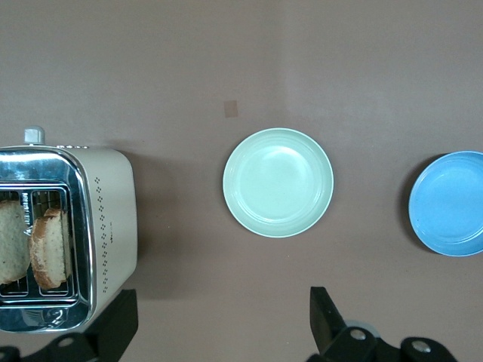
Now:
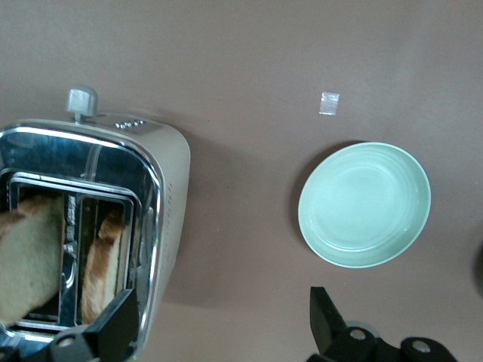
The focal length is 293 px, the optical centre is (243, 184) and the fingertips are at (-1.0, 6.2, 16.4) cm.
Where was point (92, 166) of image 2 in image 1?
[34, 169]
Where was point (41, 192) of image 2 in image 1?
[6, 197]
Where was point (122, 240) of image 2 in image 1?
[62, 218]
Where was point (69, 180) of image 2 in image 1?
[21, 182]
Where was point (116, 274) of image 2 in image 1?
[61, 243]
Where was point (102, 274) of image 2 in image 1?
[42, 236]
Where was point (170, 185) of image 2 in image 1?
[97, 178]
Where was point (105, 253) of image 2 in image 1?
[44, 222]
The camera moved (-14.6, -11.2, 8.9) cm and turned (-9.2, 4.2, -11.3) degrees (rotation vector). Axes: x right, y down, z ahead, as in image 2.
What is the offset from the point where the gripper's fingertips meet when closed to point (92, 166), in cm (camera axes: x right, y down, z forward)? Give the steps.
In image 1: (34, 169)
Lens distortion: small
Corrected for the turn = (34, 169) rotated by (9.2, -4.2, 11.3) degrees = (4, 72)
Shift in y = 72 - 166 = -94 px
Pixels from centre = 72 - 184 = -112 px
Depth = (focal length × move down - pixels from centre × move ahead) / shift = (293 × (-11.2) - (-112) × 8.9) / (-94) = (-3281.6 - (-996.8)) / (-94) = -2284.8 / (-94) = 24.3 cm
Right of the camera ≈ -12.7 cm
Down from the camera ≈ -1.5 cm
From the fingertips = (right, down, depth) - fingertips = (-12.7, -1.5, 24.3) - (-1.0, 6.2, 16.4) = (-11.7, -7.7, 7.9) cm
Between the fingers? no
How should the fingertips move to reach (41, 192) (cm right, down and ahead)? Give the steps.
In image 1: (6, 197)
Lens distortion: small
Corrected for the turn = (6, 197) rotated by (9.2, -4.2, 11.3) degrees = (-30, 96)
Shift in y = 96 - 192 = -96 px
Pixels from centre = 96 - 184 = -88 px
Depth = (focal length × move down - pixels from centre × move ahead) / shift = (293 × (-11.2) - (-88) × 8.9) / (-96) = (-3281.6 - (-783.2)) / (-96) = -2498.4 / (-96) = 26.0 cm
Right of the camera ≈ -18.2 cm
Down from the camera ≈ 0.8 cm
From the fingertips = (right, down, depth) - fingertips = (-18.2, 0.8, 26.0) - (-1.0, 6.2, 16.4) = (-17.2, -5.4, 9.6) cm
Between the fingers? no
